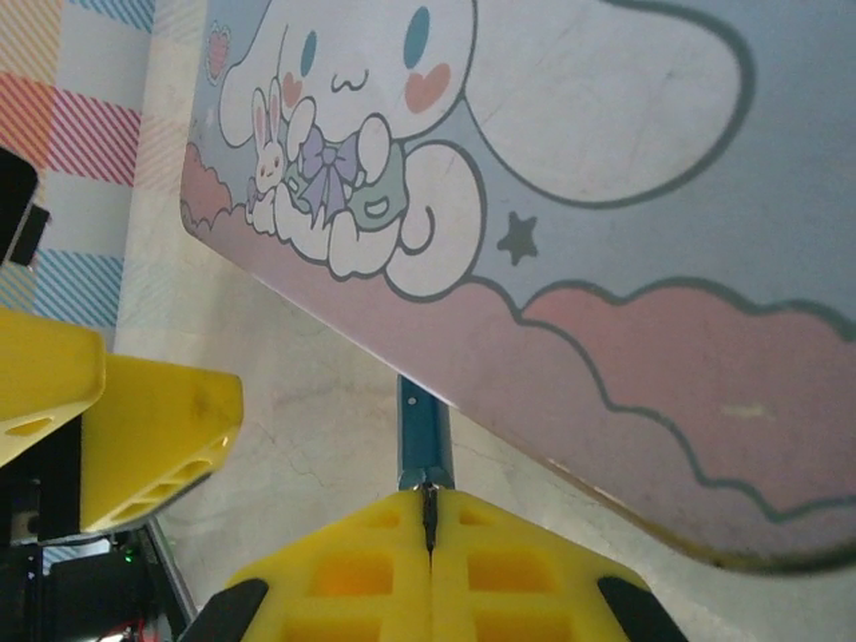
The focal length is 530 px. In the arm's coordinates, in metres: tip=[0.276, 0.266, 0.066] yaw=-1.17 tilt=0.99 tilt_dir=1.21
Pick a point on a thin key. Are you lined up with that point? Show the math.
Thin key: pixel (431, 506)
Spot straight below the gripper: (601, 486)
Offset right in the image ≈ 0.007 m (measured in the arm's xy plane; from this camera angle, the point appears left of the landing spot)
Offset up in the image ≈ 0.004 m
Image right, in the arm's axes = (cos(yaw), sin(yaw)) = (cos(-1.17), sin(-1.17)) = (0.390, -0.921)
Image up, in the arm's axes = (-sin(yaw), cos(yaw)) = (0.921, 0.390)
Move = offset right · image right + offset up · image up = 0.007 · (0.390, -0.921) + 0.004 · (0.921, 0.390) = (0.006, -0.005) m
Goal = tip + move = (0.276, 0.266) + (0.006, -0.005) = (0.282, 0.261) m
Length of the move = √(0.006² + (-0.005)²) = 0.008 m
Lined up (within 0.02 m)? 0.008 < 0.02, so yes
